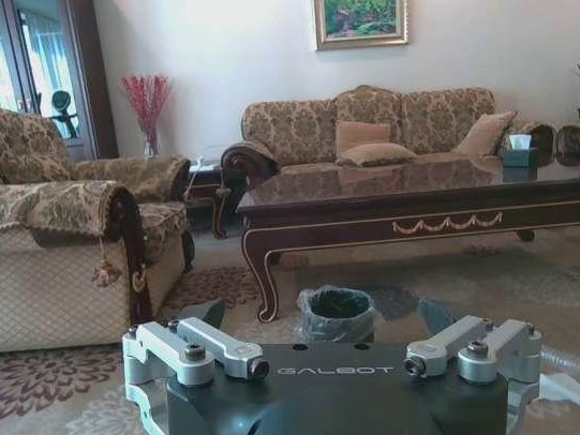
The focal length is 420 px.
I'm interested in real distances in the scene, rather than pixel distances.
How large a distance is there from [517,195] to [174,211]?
1.515 metres

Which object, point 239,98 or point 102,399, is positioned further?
point 239,98

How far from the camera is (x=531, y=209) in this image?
170.1 cm

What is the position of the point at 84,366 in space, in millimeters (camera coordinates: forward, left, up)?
(1571, 756, -550)

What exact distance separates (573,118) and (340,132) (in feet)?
6.917

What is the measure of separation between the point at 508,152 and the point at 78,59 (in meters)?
3.031

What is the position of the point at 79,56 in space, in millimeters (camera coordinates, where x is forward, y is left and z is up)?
(3177, 1582, 1218)

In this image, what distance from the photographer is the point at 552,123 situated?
3.651 m

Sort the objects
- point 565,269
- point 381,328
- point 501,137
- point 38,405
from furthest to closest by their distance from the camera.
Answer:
point 501,137 → point 565,269 → point 381,328 → point 38,405

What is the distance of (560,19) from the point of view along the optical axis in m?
3.515

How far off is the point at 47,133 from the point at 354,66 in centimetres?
244.8

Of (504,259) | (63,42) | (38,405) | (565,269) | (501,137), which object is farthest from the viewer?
(63,42)

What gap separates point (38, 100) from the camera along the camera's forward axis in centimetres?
328.4

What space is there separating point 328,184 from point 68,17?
251.0 cm

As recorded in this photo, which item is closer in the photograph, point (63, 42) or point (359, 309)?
point (359, 309)

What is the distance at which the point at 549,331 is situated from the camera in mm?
1522

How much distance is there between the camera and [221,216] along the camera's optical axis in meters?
3.062

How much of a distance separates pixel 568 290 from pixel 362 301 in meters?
1.079

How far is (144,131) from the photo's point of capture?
11.570 feet

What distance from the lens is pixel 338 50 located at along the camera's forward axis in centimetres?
357.2

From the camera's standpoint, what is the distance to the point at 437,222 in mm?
1708

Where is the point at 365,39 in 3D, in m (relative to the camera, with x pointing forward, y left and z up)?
(3.541, -0.640, 1.520)

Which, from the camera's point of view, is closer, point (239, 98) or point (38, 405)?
point (38, 405)
